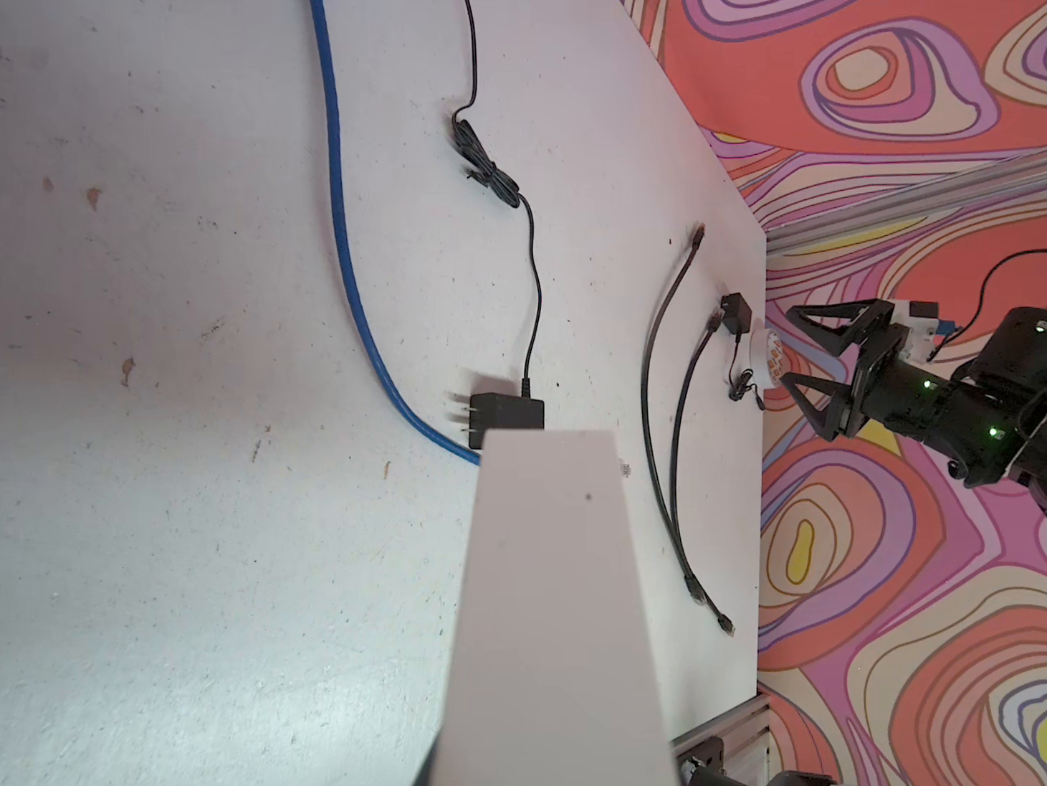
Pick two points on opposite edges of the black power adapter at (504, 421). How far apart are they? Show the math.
Real size ~ 5.3 cm
Endpoints: (469, 421), (543, 421)
Size in the image = 543 - 469 = 74 px
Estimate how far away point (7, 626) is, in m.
0.168
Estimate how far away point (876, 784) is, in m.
0.650
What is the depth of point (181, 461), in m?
0.207
